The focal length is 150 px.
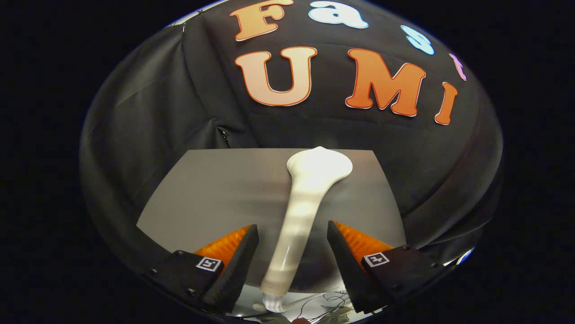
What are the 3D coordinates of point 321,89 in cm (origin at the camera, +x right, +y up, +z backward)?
(12.4, 36.2, -50.5)

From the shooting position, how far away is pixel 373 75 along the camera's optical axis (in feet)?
1.296

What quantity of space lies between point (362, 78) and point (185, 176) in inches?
27.50

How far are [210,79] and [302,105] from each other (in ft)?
1.731

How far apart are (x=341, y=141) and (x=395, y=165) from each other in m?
0.354

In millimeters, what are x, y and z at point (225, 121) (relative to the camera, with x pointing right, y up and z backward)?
(-378, 309, -761)

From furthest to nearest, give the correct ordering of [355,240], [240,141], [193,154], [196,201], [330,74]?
[240,141]
[330,74]
[193,154]
[196,201]
[355,240]

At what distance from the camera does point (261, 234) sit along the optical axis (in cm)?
19.2

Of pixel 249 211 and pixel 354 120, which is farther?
pixel 354 120

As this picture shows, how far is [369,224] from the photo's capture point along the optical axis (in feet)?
0.617

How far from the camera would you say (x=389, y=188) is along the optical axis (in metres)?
0.237

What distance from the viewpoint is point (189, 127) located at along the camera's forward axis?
63.1 centimetres

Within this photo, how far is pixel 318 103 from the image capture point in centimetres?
55.2

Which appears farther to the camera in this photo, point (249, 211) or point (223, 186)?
point (223, 186)

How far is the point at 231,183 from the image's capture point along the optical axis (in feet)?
0.894

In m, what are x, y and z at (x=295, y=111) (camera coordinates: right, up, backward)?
(0.021, 0.284, -0.608)

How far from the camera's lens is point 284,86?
1.760ft

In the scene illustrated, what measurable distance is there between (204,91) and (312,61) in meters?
0.599

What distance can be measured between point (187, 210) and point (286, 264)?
0.211m

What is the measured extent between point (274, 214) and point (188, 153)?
0.364m

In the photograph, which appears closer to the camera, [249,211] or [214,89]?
[249,211]

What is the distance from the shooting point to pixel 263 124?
2.290ft

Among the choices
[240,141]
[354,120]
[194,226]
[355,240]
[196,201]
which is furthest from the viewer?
[240,141]
